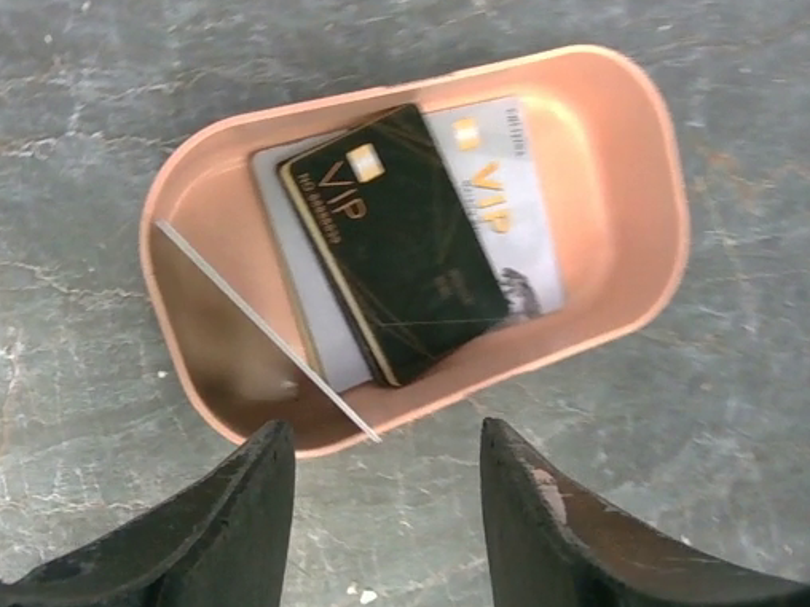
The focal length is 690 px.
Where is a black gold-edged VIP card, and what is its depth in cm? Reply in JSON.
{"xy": [370, 190], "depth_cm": 23.5}
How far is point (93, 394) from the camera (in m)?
0.22
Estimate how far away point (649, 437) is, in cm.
31.4
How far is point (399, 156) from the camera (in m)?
0.24
